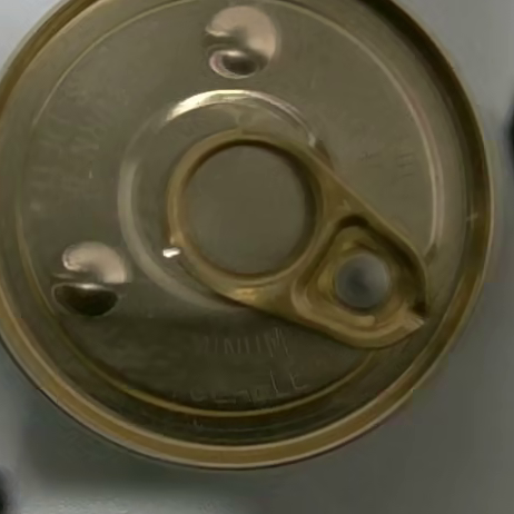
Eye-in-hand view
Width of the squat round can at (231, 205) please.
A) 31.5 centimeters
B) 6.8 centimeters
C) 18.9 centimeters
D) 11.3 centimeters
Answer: B
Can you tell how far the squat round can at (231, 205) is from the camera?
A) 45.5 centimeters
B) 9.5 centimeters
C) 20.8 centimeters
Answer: B
